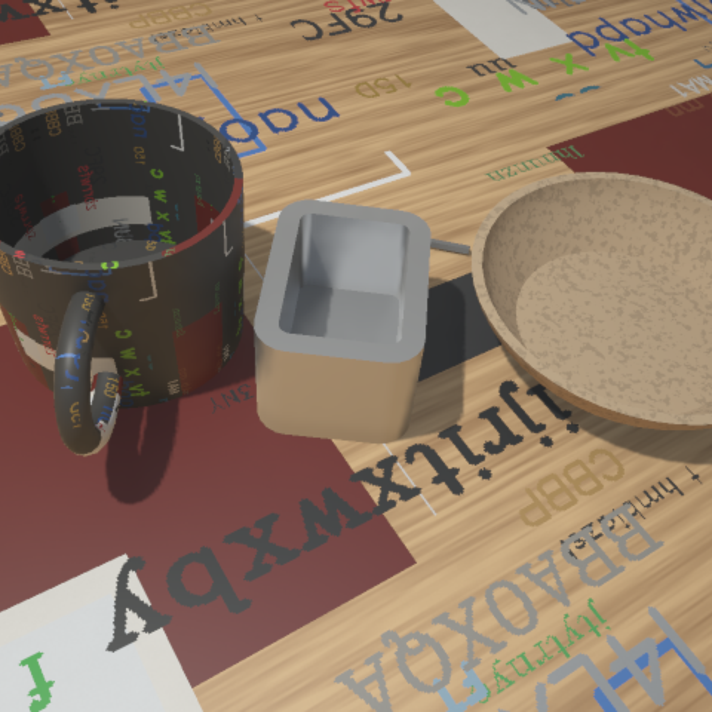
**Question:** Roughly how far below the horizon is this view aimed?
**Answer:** approximately 49 degrees

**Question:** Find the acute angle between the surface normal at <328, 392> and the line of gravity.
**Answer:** approximately 90 degrees

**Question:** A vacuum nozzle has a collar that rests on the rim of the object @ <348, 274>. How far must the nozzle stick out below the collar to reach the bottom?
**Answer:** approximately 3.8 centimeters

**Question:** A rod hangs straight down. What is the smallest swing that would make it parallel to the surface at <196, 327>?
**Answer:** approximately 2 degrees

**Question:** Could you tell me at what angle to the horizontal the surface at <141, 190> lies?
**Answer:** approximately 88 degrees

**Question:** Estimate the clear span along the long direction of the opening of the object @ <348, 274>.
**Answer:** approximately 6.1 centimeters

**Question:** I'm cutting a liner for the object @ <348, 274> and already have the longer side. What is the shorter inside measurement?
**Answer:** approximately 4.1 centimeters

